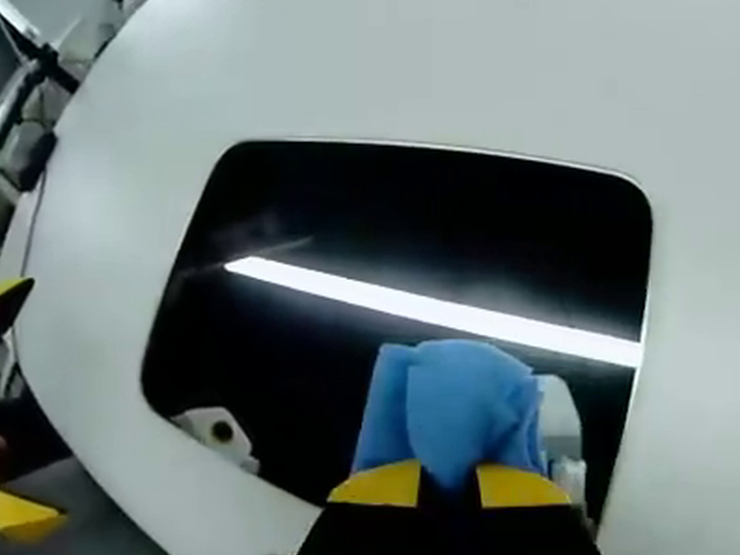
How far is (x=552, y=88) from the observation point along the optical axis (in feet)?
0.531

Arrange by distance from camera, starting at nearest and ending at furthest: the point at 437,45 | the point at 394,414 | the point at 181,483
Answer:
the point at 394,414 → the point at 181,483 → the point at 437,45

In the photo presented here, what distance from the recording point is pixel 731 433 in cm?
9.1

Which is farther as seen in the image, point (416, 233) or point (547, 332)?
point (416, 233)

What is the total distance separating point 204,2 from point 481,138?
439mm

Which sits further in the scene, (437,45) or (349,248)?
(437,45)

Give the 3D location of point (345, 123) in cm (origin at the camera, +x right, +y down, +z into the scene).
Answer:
(-1.5, -8.1, 19.8)

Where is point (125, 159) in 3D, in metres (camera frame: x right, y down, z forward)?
(-0.220, -0.103, 0.289)

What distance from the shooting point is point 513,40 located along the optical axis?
180 mm

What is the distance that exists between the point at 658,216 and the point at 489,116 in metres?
0.090

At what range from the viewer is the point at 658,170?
5.17 inches

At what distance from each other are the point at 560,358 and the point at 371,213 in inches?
3.80

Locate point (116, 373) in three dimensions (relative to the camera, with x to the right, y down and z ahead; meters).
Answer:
(-0.167, 0.059, 0.211)

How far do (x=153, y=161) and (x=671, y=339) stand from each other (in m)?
0.338

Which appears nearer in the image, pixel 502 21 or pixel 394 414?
pixel 394 414

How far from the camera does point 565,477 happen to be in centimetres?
10.5

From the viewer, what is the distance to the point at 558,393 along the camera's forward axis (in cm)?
11.8

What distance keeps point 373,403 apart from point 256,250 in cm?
10.0

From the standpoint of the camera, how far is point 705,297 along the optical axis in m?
0.110

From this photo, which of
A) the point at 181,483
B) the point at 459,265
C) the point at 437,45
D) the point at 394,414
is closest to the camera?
the point at 394,414

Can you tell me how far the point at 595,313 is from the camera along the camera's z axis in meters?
0.122

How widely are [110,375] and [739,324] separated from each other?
1.105 ft

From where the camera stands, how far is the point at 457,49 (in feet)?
0.625
